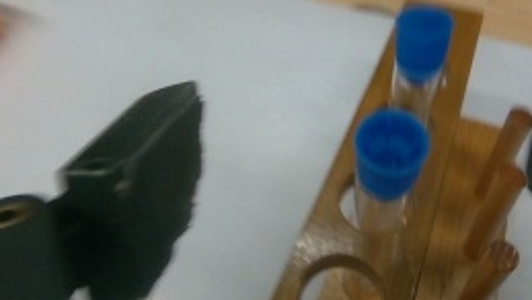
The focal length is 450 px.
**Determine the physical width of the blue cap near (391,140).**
About 0.6 in

